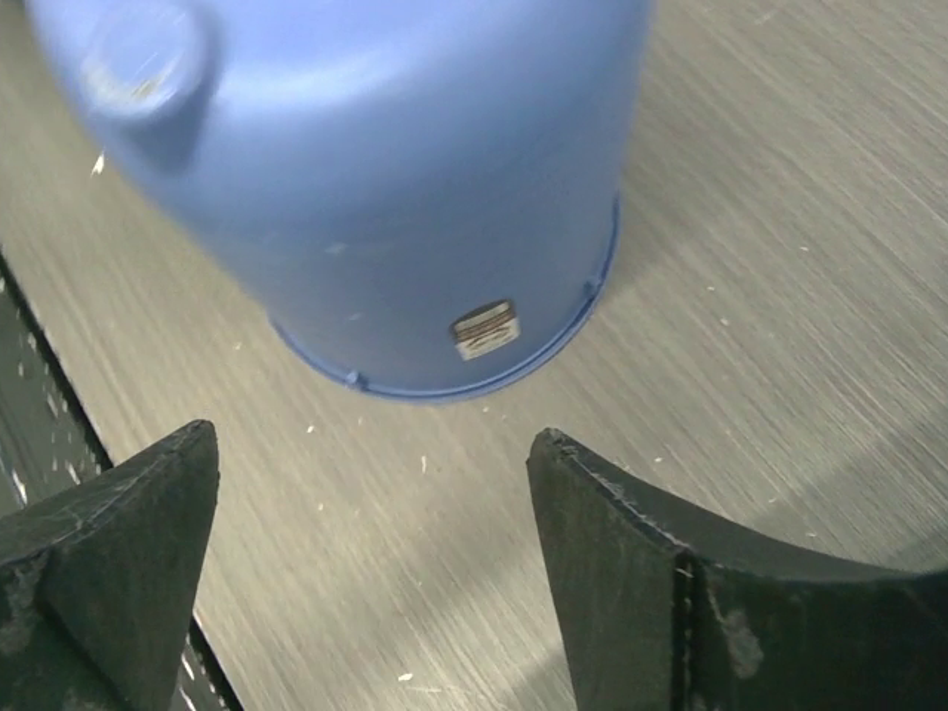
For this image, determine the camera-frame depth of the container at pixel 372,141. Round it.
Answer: 0.16m
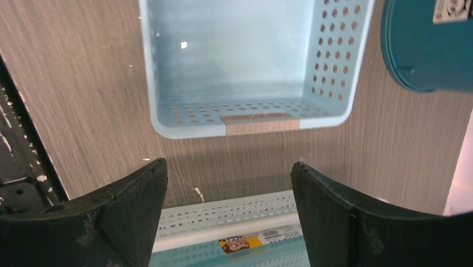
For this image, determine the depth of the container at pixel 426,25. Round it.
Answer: 0.29m
